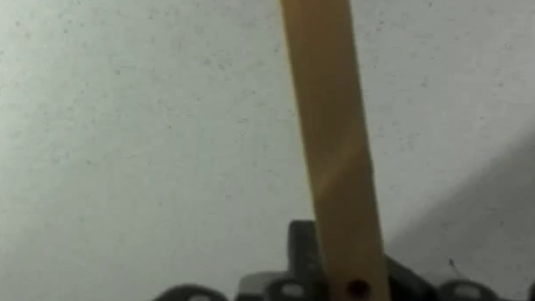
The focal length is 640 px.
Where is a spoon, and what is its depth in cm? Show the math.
Position in the image: (327, 85)
Edge pixels: (298, 118), (364, 108)
Apparent size = √((364 − 298)² + (118 − 108)²) = 67 px
True size ≈ 1.2 cm
Distance from the camera = focal length × true size ÷ apparent size = 640 × 1.2 ÷ 67 = 11.5 cm
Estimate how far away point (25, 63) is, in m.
0.361
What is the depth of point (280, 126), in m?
0.421
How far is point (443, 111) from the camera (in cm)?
42.7
